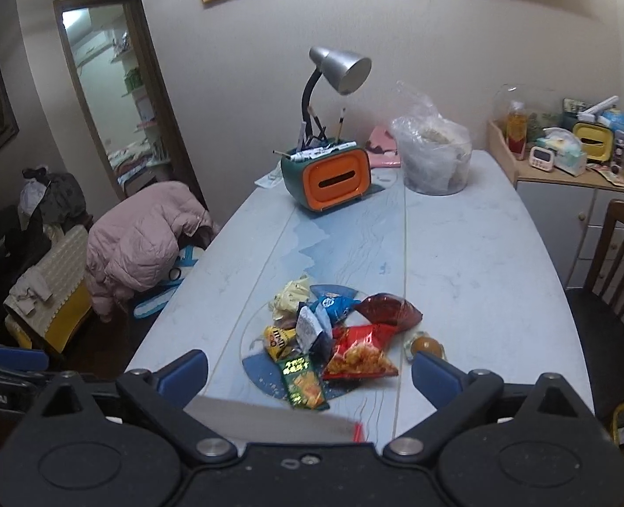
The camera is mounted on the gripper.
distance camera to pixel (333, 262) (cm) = 66.9
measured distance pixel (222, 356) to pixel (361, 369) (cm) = 24.4
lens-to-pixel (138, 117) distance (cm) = 306.3
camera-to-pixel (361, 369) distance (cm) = 41.4
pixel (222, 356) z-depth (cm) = 52.1
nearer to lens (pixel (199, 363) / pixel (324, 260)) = pixel (199, 363)
